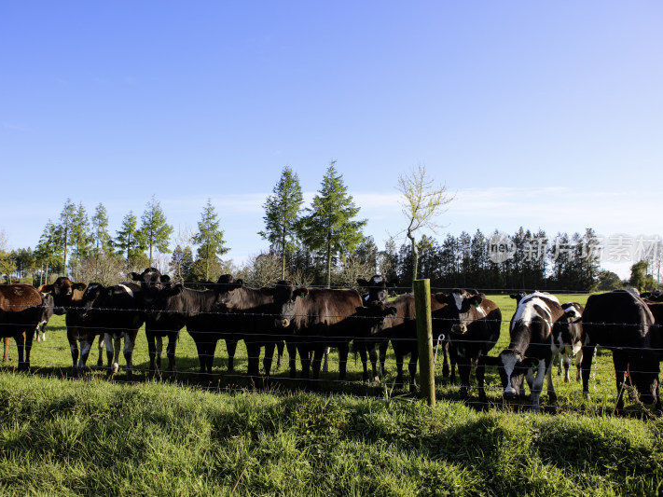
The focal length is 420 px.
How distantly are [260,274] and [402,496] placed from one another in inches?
1395

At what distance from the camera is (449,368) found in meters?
11.0

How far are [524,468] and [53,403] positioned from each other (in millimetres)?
5598

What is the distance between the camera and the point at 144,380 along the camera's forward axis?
878 centimetres

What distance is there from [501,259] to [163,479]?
7978 centimetres

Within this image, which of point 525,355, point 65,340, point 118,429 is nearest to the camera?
point 118,429

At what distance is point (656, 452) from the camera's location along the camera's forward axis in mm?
4067

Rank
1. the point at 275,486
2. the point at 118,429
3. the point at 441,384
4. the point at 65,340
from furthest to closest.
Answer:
the point at 65,340
the point at 441,384
the point at 118,429
the point at 275,486

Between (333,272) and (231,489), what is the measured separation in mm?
36971

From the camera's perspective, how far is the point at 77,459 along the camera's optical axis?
4371 millimetres

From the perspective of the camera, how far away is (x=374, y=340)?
8.72 m

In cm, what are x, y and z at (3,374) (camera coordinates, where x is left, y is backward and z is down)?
(512, -637, 197)

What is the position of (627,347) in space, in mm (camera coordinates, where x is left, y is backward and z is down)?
(-4436, -6335, 1488)

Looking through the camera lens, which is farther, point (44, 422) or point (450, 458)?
point (44, 422)

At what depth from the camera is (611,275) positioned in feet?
225

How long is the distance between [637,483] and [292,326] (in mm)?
6022

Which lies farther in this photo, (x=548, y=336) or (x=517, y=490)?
(x=548, y=336)

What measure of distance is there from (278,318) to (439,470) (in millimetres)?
4496

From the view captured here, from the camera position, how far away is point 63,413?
5073 mm

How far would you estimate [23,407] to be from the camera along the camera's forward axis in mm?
5339

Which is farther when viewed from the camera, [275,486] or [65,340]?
[65,340]

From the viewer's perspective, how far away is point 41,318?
10.7 metres

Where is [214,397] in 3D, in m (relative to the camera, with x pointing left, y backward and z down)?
(1.53, -5.42, 1.96)
